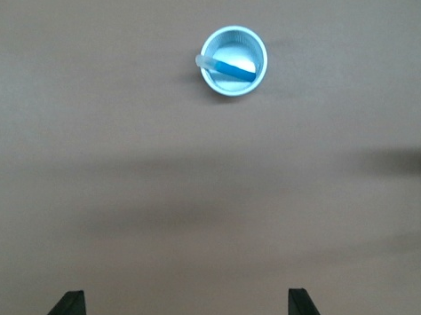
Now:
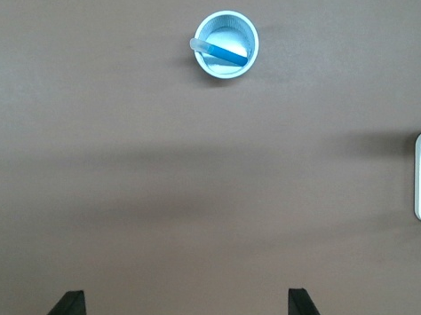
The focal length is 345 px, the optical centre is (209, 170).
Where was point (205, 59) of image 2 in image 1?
[212, 75]
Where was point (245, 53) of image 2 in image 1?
[254, 69]
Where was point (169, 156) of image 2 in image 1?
[175, 174]
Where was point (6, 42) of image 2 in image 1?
[12, 59]
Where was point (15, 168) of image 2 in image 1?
[19, 186]
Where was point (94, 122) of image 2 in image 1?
[99, 140]
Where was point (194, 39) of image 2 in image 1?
[201, 56]
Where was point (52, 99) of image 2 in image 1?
[57, 117]
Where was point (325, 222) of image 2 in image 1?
[338, 243]
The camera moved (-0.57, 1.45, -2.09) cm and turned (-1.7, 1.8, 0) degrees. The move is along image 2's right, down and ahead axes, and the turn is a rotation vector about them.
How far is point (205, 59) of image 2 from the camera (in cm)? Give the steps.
Match in image 1: (212, 75)
Lens distortion: small
Without the rotation = (212, 75) rotated by (1.7, -1.8, 0) degrees = (201, 64)
Disparity in y = 64 - 59 = 5 px, too small to triangulate
Depth ≈ 56.0 cm
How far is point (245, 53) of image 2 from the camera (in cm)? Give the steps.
Match in image 1: (254, 69)
Lens distortion: small
Without the rotation = (254, 69) rotated by (1.7, -1.8, 0) degrees = (243, 58)
Disparity in y = 58 - 53 = 5 px, too small to triangulate
Depth ≈ 55.9 cm
